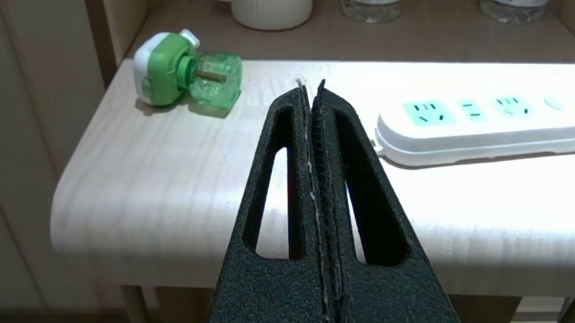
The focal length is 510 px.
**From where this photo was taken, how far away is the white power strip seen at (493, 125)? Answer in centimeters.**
36.6 centimeters

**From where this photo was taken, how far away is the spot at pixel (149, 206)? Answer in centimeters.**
35.3 centimeters

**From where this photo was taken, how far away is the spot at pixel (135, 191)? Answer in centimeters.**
35.9 centimeters

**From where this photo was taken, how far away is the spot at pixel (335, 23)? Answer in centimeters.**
54.6 centimeters

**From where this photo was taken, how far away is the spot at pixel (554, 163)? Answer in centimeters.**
37.8 centimeters

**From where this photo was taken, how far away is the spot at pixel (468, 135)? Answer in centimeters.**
36.0 centimeters

